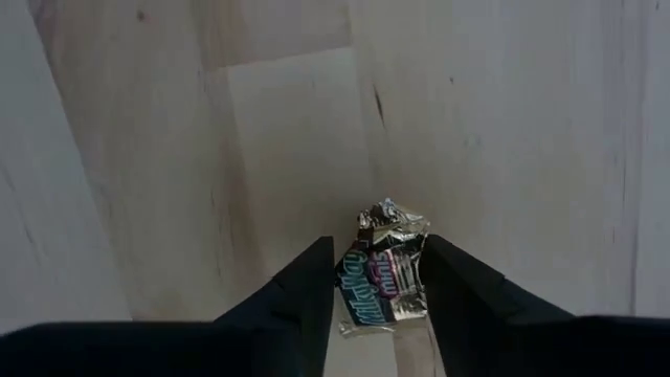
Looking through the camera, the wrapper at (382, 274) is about 0.098 metres away.
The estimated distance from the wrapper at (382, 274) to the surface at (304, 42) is 0.073 metres.
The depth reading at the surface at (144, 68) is 0.102 metres.
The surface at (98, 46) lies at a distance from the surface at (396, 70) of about 0.090 metres.
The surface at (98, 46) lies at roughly 0.100 metres from the camera.
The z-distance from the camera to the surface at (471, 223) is 0.116 metres.
